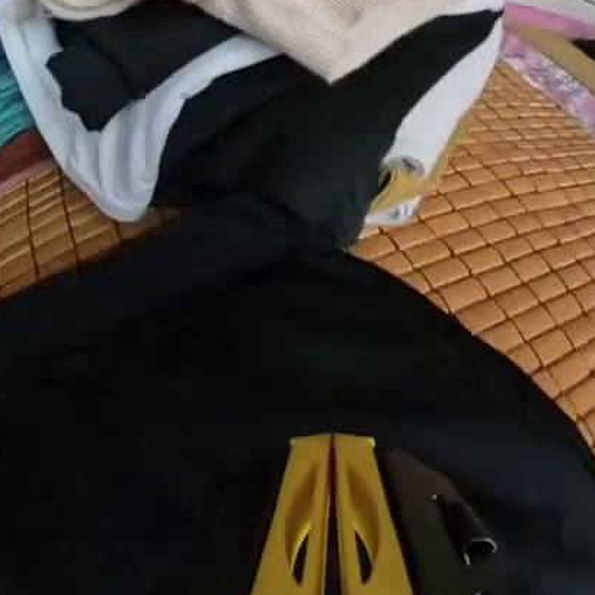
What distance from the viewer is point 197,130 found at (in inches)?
9.48

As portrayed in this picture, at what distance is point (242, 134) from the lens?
0.240 m

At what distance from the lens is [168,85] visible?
0.702 ft

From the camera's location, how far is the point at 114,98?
8.50 inches

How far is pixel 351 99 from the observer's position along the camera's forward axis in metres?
0.235

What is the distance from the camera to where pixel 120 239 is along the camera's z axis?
0.312 m

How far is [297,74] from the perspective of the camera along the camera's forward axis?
222 mm

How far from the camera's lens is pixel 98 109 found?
0.726 ft

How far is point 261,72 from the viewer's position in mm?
219
